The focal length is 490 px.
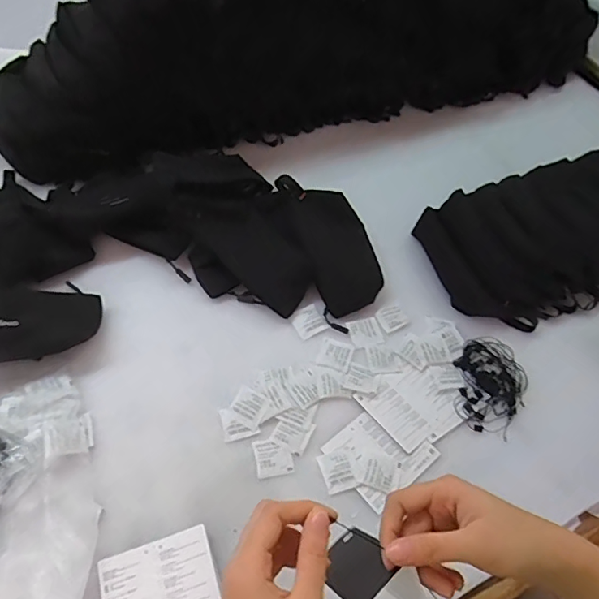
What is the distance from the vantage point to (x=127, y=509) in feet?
1.632

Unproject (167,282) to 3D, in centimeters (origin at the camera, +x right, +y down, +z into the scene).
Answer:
(-17.5, -2.2, 65.1)

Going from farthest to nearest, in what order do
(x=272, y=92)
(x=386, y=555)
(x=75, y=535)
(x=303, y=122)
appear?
(x=303, y=122) > (x=272, y=92) > (x=75, y=535) > (x=386, y=555)

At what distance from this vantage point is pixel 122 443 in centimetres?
53.2

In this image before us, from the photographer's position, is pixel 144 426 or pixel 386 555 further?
pixel 144 426

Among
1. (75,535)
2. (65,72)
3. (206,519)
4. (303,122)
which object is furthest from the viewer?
(303,122)

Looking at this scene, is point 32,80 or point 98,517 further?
point 32,80

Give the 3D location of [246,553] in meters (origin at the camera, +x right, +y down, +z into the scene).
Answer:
(-0.032, 0.152, 0.294)

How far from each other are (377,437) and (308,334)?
0.502 feet

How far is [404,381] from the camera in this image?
23.54 inches

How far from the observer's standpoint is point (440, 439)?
556 millimetres

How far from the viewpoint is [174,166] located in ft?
2.135

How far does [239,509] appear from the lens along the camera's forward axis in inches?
19.78

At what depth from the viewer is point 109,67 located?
25.69 inches

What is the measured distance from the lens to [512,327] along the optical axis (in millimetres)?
649

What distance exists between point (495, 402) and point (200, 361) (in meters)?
0.357

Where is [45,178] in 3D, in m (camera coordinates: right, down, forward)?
(-0.374, -0.179, 0.721)

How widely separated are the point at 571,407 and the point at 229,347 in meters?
0.425

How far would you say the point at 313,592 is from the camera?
29.1cm

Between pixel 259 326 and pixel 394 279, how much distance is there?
0.197 meters

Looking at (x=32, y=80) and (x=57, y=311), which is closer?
(x=57, y=311)

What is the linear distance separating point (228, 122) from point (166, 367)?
0.416 metres

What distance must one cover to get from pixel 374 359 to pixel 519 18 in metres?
0.656
